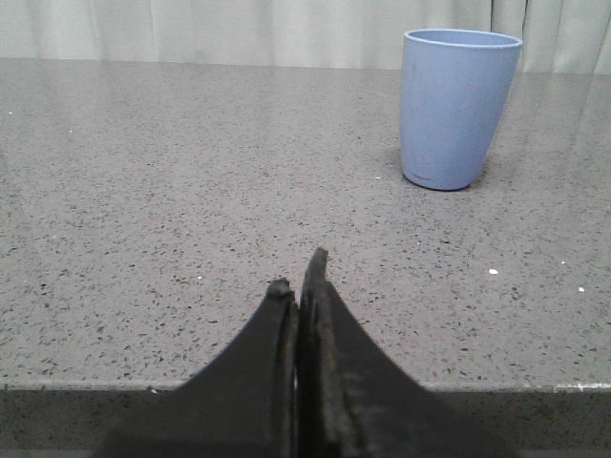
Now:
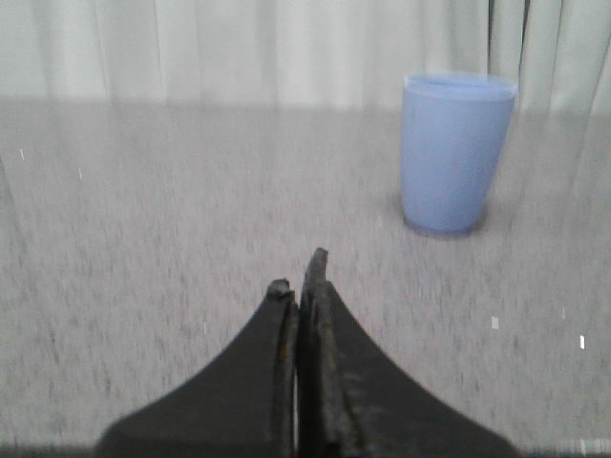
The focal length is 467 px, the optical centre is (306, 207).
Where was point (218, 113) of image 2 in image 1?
[212, 72]
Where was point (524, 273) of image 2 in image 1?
[524, 225]
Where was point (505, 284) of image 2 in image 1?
[504, 236]
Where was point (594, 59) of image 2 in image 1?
[599, 16]
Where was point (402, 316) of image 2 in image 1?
[399, 266]
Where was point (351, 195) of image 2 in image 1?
[349, 151]
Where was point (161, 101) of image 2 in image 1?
[154, 60]
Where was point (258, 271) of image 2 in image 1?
[253, 224]
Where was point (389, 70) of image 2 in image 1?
[388, 27]
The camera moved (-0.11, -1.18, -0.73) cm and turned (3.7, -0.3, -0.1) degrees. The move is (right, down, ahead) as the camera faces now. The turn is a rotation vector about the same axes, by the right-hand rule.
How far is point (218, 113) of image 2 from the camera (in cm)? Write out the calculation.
In image 1: (212, 72)
Lens distortion: small
With the camera's turn undone = (212, 72) rotated by (-3.7, 0.3, 0.1) degrees = (216, 104)
Disparity in y = 104 - 113 = -9 px, too small to triangulate
Estimated depth ≈ 73.0 cm
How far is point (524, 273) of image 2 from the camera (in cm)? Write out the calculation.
In image 1: (524, 225)
Lens distortion: small
With the camera's turn undone = (524, 225) rotated by (-3.7, 0.3, 0.1) degrees = (528, 256)
Disparity in y = 256 - 273 = -17 px
Pixels from centre = 256 - 207 = 49 px
Depth = (focal length · move down - pixels from centre · move ahead) / disparity = (467 · (-1.18) - 49 · (-0.73)) / (-17) = (-551.06 - (-35.77)) / (-17) = -515.29 / (-17) = 30.3 cm
